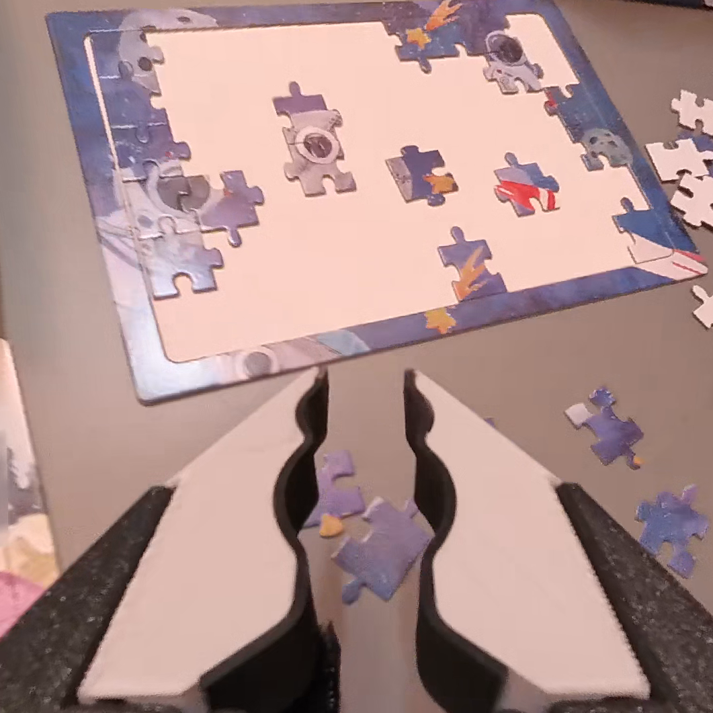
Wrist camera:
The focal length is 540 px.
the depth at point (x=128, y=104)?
286 millimetres
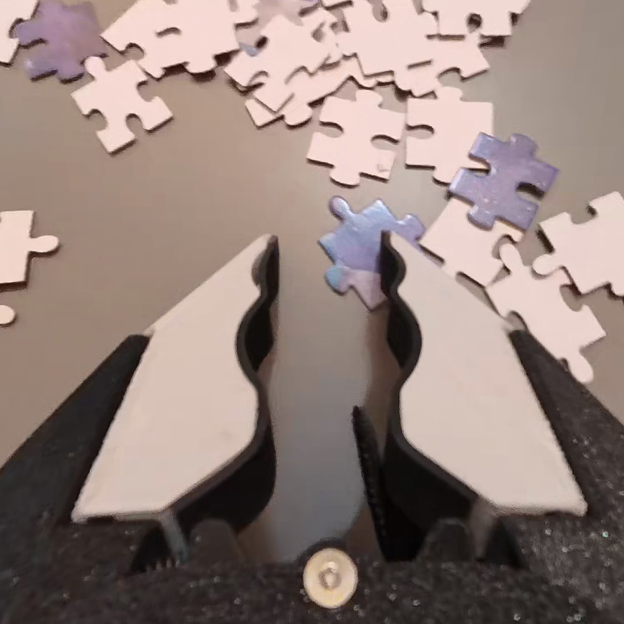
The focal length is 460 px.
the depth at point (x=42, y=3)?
185 millimetres
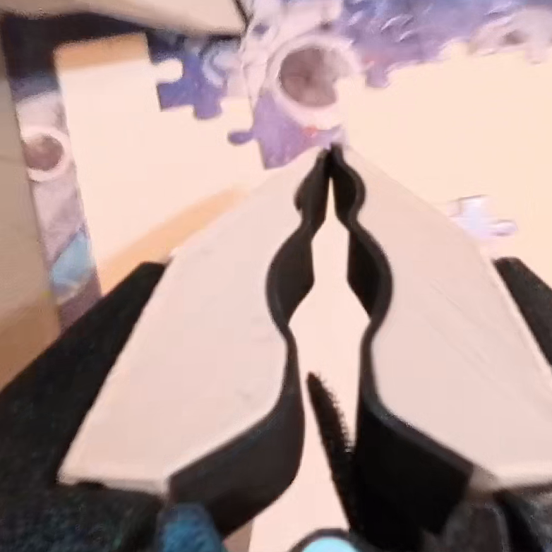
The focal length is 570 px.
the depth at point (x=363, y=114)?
198 millimetres
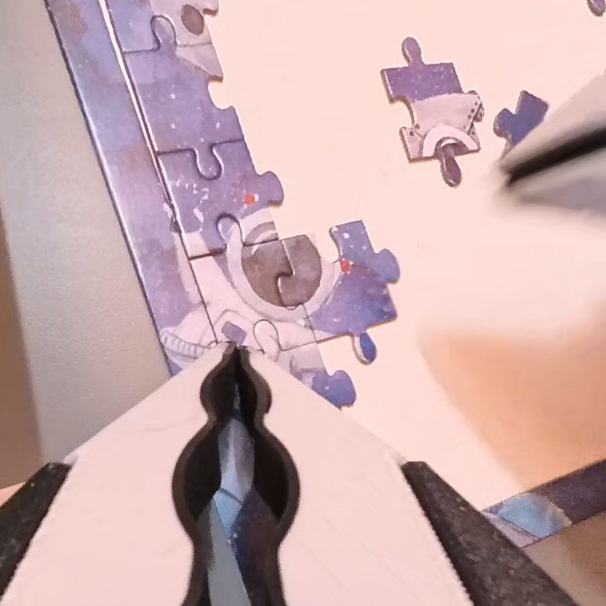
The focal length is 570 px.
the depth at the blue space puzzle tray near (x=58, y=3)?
173 millimetres
